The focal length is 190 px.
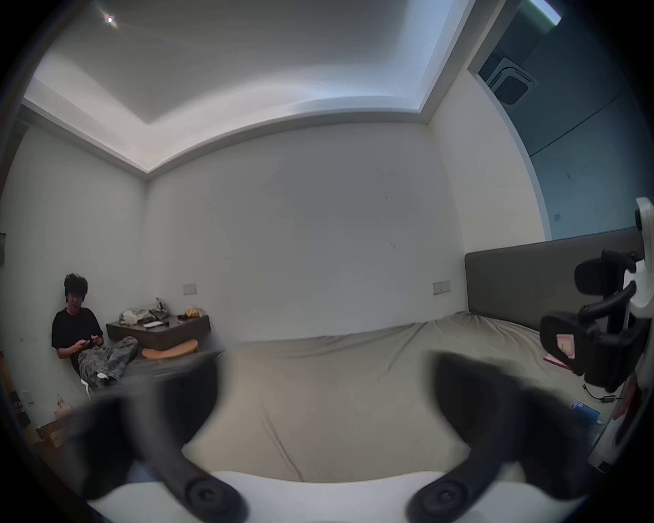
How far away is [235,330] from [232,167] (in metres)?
1.471

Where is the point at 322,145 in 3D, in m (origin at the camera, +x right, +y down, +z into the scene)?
(-0.040, -1.022, 1.497)

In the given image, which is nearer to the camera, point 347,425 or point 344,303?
point 347,425

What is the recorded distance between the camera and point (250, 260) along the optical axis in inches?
58.05

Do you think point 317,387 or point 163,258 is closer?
point 317,387

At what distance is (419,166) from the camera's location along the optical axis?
4.792 feet

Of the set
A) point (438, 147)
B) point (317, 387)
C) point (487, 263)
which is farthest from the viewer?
point (438, 147)

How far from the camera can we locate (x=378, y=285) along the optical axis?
4.698 feet

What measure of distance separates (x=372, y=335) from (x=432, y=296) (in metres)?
0.600

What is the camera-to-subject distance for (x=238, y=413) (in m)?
0.554

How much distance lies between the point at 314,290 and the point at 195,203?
1397mm

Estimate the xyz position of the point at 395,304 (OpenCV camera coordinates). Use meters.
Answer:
(0.530, 0.329, 1.421)

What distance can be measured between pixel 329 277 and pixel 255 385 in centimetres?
90.4

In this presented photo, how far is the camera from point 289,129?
150.0 centimetres

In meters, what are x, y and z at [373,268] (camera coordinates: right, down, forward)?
(0.352, 0.047, 1.439)

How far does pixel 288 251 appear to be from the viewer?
146.6 cm

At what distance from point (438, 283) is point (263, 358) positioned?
1432 millimetres

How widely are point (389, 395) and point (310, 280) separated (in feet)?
3.257

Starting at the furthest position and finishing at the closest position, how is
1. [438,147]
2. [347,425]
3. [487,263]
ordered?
1. [438,147]
2. [487,263]
3. [347,425]

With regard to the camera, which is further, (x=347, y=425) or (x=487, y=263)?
(x=487, y=263)

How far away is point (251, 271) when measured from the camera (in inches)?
57.90

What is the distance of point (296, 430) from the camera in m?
0.478

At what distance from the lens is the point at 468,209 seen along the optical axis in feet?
4.182
